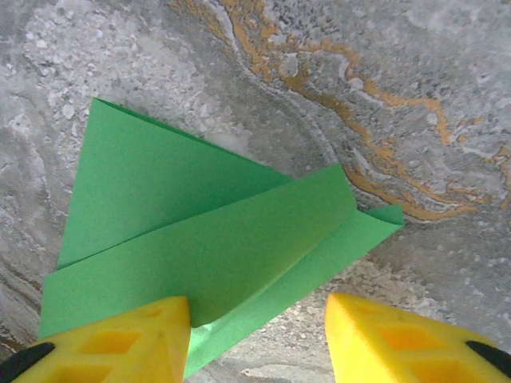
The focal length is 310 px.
The arm brings its fingertips to the paper at pixel 174,215 by translating the gripper 25 millimeters left, 27 millimeters up and 9 millimeters forward.
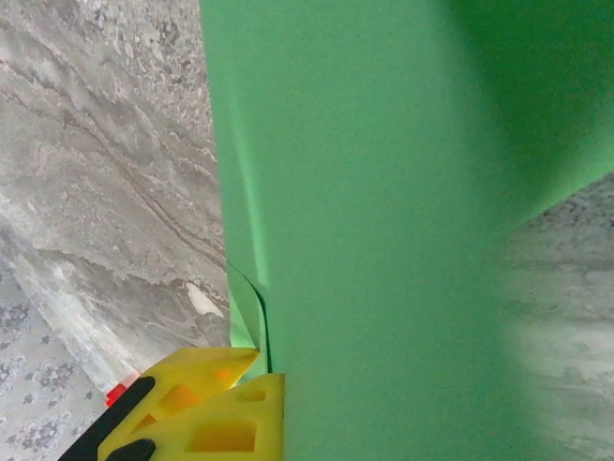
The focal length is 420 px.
The arm brings its fingertips to the green sheet at pixel 401,116 by translating the gripper 19 millimeters right, 60 millimeters up and 2 millimeters forward.
